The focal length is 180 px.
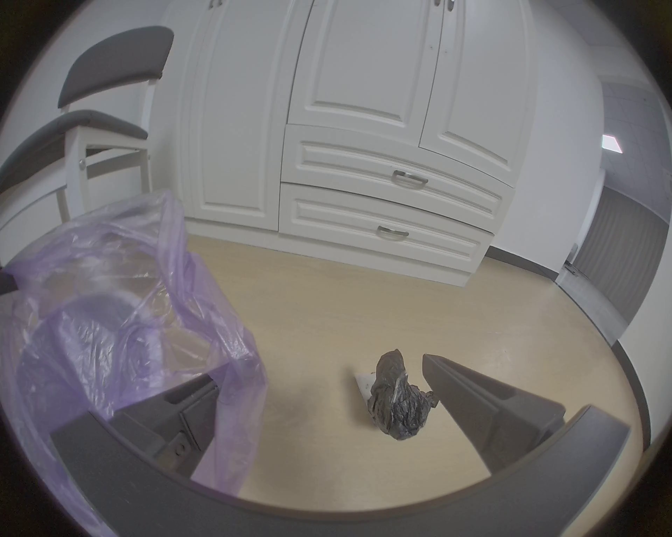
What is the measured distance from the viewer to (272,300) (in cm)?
47.5

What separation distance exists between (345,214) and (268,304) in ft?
1.216

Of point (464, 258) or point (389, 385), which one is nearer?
point (389, 385)

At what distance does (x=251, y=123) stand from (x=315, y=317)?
0.627 metres

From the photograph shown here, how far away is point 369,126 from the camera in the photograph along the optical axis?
16.95 inches

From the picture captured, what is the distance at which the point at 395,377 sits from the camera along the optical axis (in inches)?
7.47

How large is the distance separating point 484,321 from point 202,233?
3.950 ft

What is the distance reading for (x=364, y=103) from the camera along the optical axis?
399mm

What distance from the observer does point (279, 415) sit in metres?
0.245

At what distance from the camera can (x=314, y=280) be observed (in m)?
0.580

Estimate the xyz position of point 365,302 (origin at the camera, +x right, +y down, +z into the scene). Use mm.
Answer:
(86, 98, 529)

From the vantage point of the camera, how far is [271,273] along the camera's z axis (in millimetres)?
575

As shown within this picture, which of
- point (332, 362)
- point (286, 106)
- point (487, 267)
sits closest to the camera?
point (332, 362)

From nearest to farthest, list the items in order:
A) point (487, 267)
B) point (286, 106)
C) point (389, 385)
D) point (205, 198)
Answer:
point (389, 385) → point (286, 106) → point (205, 198) → point (487, 267)

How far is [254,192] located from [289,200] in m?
0.136

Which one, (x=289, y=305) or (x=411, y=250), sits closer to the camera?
(x=289, y=305)

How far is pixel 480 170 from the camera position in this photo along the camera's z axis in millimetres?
443

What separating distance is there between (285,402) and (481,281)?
101.3cm

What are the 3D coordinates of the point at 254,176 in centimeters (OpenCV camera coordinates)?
(-27.6, -31.6, 54.1)

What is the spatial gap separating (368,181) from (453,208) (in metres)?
0.296

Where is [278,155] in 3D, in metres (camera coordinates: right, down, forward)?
(-0.184, -0.362, 0.499)

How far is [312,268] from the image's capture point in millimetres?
638
